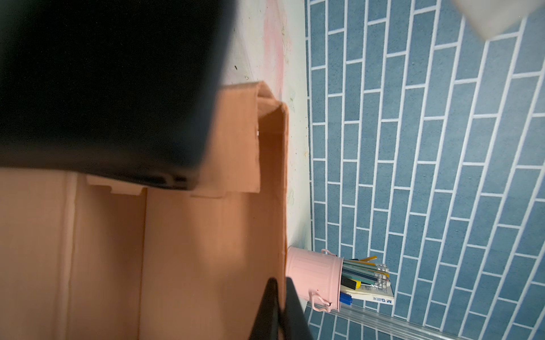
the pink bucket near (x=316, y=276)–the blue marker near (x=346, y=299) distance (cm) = 6.2
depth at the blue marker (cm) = 34.9
